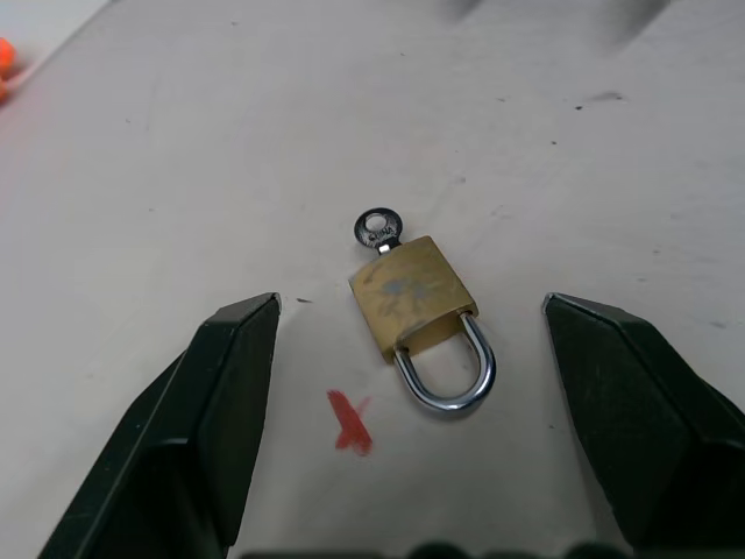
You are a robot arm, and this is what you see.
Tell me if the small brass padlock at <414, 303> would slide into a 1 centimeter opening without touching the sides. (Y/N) N.
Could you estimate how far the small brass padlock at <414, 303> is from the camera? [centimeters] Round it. 11 centimeters.
